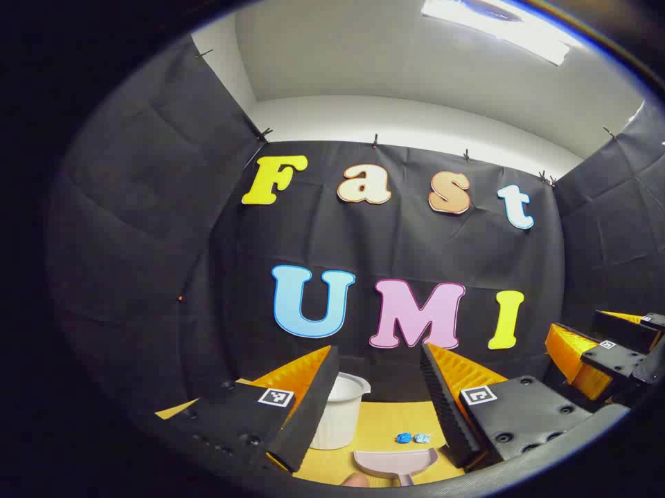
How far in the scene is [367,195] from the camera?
979 mm

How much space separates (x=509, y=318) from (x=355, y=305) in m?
0.67

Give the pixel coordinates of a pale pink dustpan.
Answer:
[395,462]

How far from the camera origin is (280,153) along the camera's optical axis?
1157 mm

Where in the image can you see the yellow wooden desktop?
(375, 422)

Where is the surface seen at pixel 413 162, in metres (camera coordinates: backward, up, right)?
(-1.011, 0.514, 0.402)

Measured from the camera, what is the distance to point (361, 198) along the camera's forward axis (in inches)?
38.52

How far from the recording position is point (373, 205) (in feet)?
3.14

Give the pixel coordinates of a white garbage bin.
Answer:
[342, 409]

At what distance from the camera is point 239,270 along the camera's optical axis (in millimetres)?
972

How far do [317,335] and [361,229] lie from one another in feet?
1.73

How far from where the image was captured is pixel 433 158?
100.5 cm

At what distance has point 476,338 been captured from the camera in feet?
2.23

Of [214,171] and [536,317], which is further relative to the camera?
[214,171]

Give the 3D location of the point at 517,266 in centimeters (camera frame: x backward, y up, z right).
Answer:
(-73.3, -8.8, 81.4)

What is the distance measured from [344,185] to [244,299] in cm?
75.7

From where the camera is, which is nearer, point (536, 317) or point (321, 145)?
point (536, 317)

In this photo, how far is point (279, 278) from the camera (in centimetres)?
92.3

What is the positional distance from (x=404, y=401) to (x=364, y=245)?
762 millimetres
